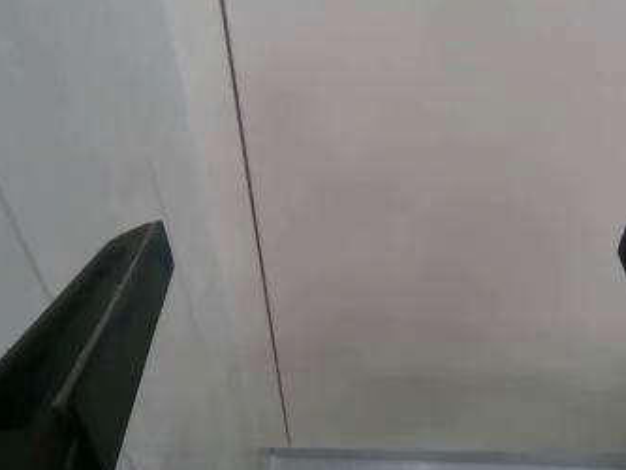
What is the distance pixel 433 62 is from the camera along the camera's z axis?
0.421m

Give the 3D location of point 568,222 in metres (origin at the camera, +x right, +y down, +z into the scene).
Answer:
(0.213, -0.010, 0.498)

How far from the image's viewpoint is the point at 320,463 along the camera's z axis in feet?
2.532

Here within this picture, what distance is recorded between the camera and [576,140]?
449mm

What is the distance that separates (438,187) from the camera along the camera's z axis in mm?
488

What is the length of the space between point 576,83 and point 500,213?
121 mm

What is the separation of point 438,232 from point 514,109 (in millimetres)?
124

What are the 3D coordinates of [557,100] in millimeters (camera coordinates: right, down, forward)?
(174, -95, 430)

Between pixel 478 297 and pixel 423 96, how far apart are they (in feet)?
0.713

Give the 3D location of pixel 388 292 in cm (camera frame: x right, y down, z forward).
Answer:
(7.1, 5.4, 57.0)

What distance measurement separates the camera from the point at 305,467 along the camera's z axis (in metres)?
0.768

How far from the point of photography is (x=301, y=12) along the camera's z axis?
40.8 centimetres

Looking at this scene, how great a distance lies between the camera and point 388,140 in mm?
464

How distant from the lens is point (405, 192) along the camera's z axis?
49.4cm

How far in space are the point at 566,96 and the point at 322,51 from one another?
17.5 centimetres

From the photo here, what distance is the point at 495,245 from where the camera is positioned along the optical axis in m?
0.521

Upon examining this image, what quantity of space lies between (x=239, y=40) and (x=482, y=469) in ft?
1.976
